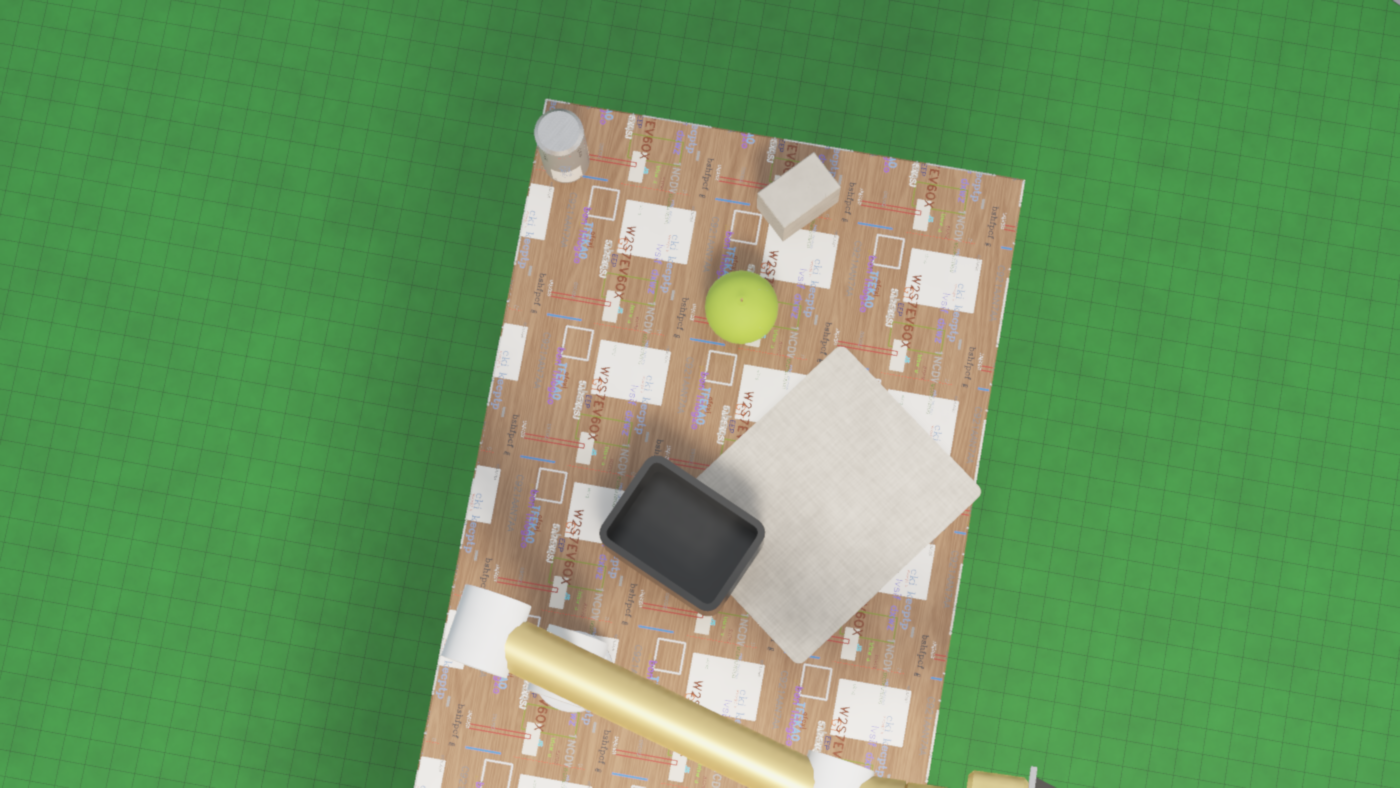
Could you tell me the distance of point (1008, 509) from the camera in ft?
11.951

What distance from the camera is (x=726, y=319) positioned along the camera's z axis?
9.467 ft

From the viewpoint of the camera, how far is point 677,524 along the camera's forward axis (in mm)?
2914

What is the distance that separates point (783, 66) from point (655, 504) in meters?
1.026

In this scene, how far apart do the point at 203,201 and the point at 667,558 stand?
1145 mm

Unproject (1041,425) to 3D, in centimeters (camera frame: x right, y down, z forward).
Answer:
(47.4, 4.4, 366.0)

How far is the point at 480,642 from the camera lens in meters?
2.495

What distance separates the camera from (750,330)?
289.0 cm

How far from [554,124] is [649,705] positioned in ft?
2.263

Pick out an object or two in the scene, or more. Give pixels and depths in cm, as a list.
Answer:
- block (798, 197): 289.9 cm

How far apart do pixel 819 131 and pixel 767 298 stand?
2.896 ft

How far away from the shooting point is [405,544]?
364.5 centimetres

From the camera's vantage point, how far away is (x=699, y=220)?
2972mm

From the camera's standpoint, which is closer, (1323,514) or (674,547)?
(674,547)

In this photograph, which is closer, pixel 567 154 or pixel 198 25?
pixel 567 154

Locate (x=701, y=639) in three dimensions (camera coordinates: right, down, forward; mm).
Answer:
(2, 270, 2900)

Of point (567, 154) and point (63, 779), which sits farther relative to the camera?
point (63, 779)

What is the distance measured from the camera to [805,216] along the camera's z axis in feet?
9.575
